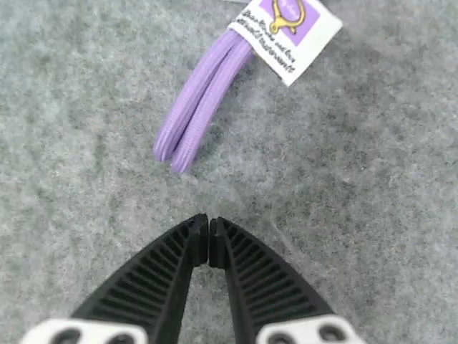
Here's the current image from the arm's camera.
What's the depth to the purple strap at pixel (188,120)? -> 5.5 in from the camera.
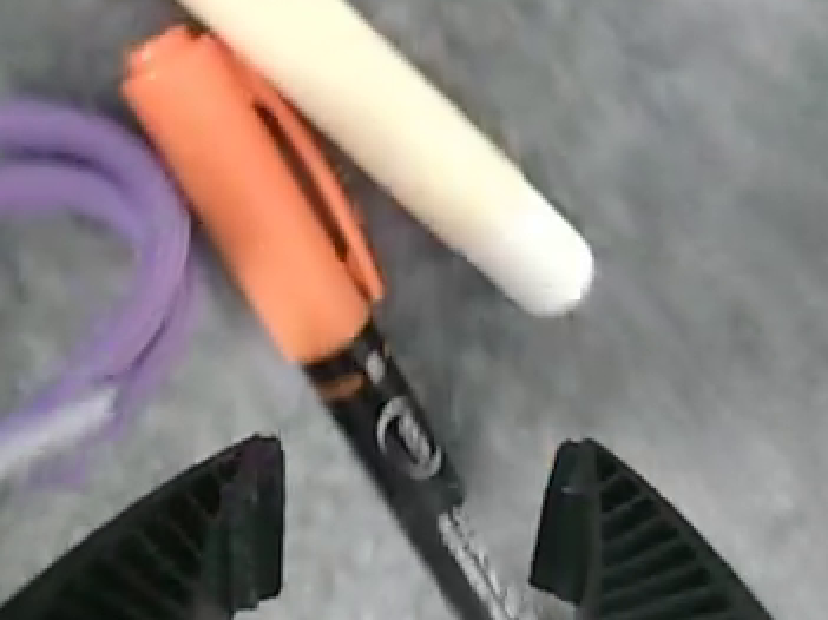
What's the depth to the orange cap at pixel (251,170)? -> 5.0 in from the camera.
